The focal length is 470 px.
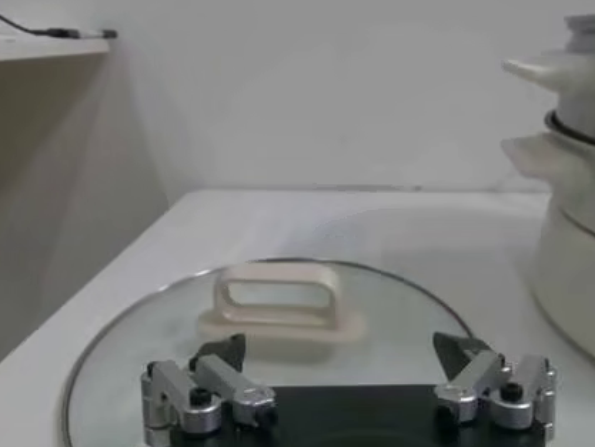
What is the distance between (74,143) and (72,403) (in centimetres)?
50.8

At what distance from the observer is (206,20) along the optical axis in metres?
0.621

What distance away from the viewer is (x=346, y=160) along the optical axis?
26.02 inches

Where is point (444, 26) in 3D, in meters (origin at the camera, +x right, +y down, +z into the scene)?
(0.183, -0.244, 0.576)

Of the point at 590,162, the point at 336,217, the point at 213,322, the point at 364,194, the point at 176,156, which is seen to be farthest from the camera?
the point at 176,156

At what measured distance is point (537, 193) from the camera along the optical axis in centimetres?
61.7

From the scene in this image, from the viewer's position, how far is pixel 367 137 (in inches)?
25.34

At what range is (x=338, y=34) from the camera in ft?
1.971

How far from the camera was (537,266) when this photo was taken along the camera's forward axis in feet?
1.229

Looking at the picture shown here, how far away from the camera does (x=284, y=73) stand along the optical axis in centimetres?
63.0

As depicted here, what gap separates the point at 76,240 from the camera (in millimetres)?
777

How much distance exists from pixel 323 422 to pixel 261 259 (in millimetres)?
341

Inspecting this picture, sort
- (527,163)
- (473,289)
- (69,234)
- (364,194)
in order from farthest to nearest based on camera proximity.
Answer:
(69,234)
(364,194)
(473,289)
(527,163)

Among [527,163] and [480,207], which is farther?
[480,207]

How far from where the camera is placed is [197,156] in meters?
0.693

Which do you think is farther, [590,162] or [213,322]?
[213,322]

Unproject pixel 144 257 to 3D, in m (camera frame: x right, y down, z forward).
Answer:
(-0.161, 0.036, 0.502)

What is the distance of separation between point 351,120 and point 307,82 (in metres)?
0.078

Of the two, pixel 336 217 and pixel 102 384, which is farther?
pixel 336 217

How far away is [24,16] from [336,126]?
45.3 centimetres

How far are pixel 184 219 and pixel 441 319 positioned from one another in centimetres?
35.6

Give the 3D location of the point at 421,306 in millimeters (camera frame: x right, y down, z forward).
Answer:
(102, 68, 380)

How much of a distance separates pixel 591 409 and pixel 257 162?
51.3 cm
